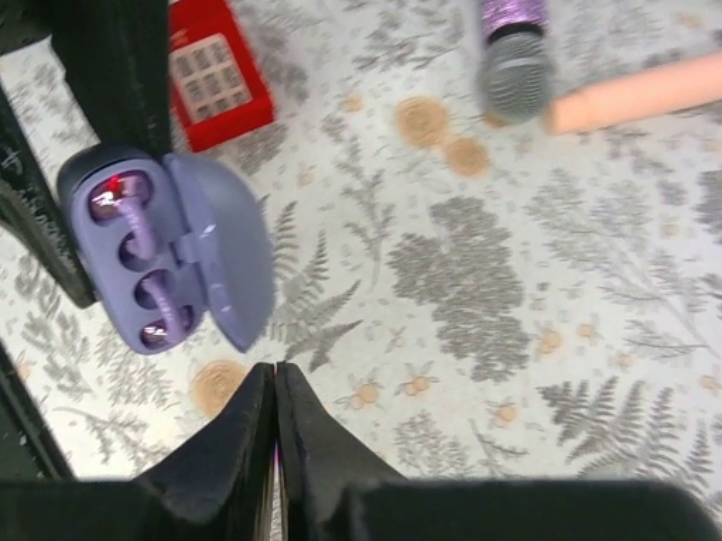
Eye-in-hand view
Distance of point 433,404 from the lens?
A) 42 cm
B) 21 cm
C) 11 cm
A

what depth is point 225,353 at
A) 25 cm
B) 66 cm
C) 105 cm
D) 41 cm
D

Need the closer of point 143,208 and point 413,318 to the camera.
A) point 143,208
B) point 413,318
A

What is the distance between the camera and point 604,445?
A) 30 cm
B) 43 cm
B

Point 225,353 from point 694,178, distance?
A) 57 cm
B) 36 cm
B

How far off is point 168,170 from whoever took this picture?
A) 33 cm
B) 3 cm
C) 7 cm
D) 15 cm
D

